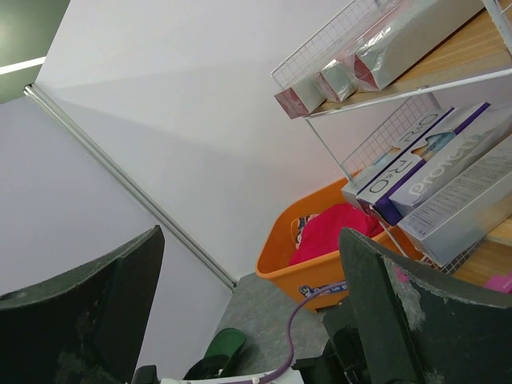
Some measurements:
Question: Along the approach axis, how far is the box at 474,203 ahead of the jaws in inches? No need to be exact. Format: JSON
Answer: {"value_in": 3}

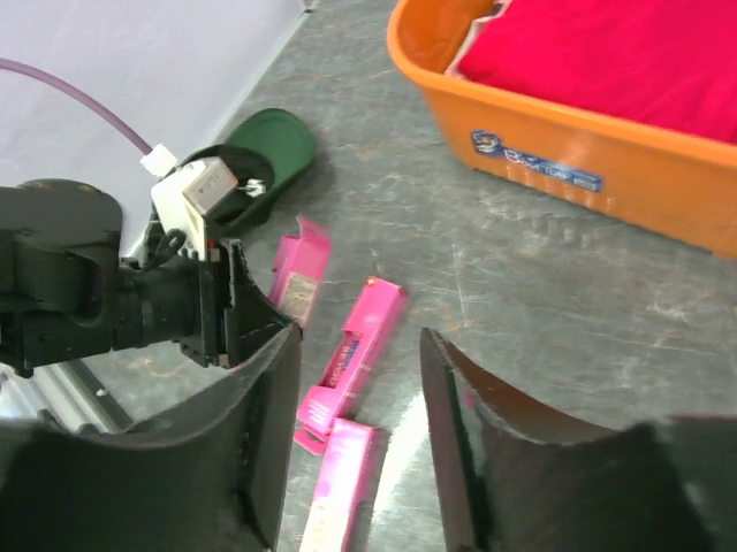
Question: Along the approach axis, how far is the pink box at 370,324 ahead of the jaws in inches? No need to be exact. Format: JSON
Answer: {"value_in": 7}

